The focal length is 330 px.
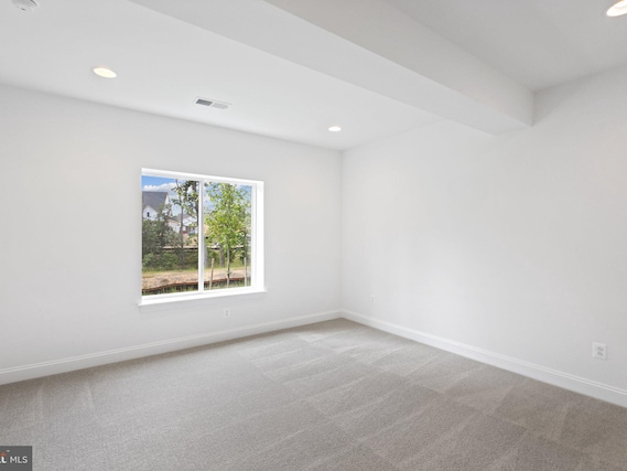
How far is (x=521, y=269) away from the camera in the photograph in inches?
126

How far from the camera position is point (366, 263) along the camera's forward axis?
4.86 meters

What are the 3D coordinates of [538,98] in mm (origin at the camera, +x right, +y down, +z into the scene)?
(2098, -1276, 3092)

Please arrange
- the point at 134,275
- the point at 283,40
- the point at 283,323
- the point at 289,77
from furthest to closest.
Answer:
the point at 283,323, the point at 134,275, the point at 289,77, the point at 283,40

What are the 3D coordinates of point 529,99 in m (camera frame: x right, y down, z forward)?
(2.00, -1.26, 3.07)

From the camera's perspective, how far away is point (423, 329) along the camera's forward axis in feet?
13.4

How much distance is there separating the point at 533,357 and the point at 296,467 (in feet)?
8.19

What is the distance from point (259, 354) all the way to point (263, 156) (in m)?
2.53

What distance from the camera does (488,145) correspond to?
346 centimetres

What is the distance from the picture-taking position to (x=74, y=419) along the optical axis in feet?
7.68

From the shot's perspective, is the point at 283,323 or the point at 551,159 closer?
the point at 551,159

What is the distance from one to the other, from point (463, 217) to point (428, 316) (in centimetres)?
126

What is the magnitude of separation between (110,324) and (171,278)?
2.62ft

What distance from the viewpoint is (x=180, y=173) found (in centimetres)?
382

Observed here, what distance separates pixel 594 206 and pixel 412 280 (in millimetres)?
1983

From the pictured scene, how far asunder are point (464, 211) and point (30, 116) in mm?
4416

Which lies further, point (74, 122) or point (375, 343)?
point (375, 343)

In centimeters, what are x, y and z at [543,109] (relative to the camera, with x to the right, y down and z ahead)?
(212, -116, 305)

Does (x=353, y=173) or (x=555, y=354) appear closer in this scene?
(x=555, y=354)

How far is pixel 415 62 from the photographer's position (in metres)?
2.10

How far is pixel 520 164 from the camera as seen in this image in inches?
126

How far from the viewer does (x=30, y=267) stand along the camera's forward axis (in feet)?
9.76

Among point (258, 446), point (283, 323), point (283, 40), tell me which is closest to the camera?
point (283, 40)
